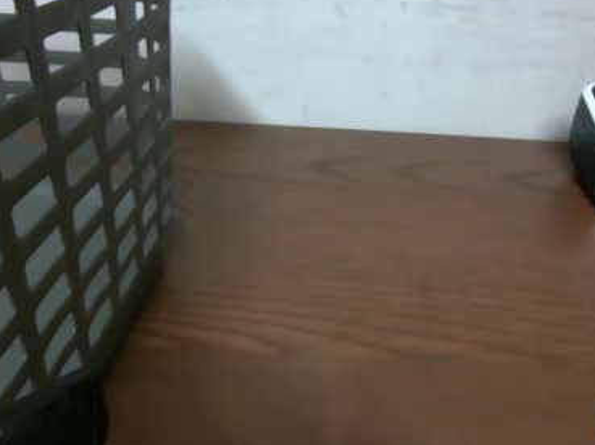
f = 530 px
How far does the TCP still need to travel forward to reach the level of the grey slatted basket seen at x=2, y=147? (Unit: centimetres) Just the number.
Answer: 9.7
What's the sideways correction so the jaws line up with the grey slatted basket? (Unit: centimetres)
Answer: left: 11.8
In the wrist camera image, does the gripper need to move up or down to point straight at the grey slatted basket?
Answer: up
